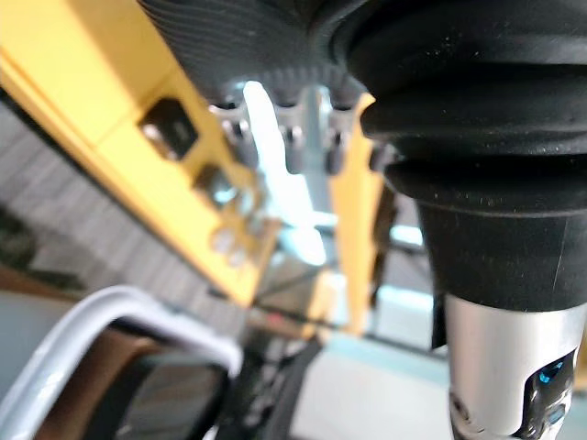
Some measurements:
Of the surface at 91,258 and the surface at 525,235, the camera is closer to the surface at 525,235.
Depth comparison of the surface at 204,241 and the surface at 260,25: the farther is the surface at 204,241.
Between the surface at 35,385 and the surface at 206,55, the one that lies farther from the camera is the surface at 35,385.
